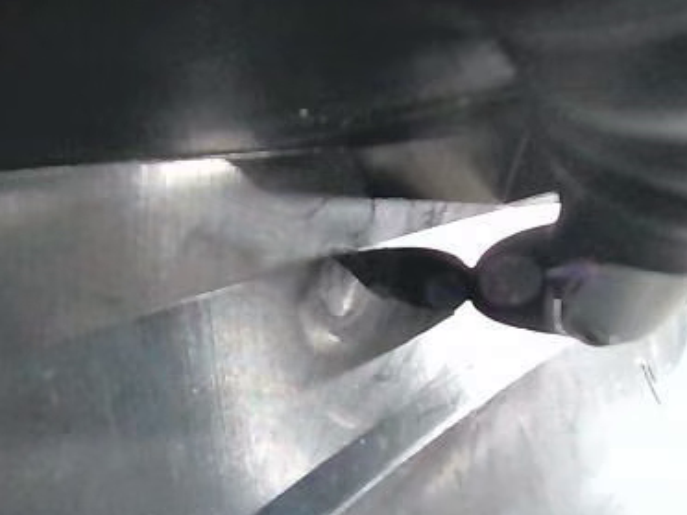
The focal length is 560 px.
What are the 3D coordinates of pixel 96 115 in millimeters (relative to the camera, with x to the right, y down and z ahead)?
(-42, -24, 93)

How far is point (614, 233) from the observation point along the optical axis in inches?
3.75

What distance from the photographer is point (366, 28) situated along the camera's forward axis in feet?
0.268

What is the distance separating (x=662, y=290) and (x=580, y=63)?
54 millimetres

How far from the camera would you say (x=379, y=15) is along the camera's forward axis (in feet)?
0.256

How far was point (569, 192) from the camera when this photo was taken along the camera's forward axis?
0.092 metres

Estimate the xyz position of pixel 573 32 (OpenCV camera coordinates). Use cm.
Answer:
(2.4, -2.4, 6.6)

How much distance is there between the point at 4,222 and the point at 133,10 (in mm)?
75

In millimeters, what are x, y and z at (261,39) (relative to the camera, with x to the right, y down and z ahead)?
(-12, -30, 79)

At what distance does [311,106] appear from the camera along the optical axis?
0.103 metres

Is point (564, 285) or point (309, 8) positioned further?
point (564, 285)

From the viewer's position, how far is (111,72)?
0.275ft

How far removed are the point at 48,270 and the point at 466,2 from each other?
0.098m

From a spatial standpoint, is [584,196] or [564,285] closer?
[584,196]

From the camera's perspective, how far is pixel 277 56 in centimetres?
8.4

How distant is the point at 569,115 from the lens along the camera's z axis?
0.239 ft

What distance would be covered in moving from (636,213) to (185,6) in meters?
0.066

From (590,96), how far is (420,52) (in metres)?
0.027

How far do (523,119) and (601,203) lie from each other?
0.75 inches

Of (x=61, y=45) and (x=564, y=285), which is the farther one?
(x=564, y=285)

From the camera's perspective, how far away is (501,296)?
121 millimetres
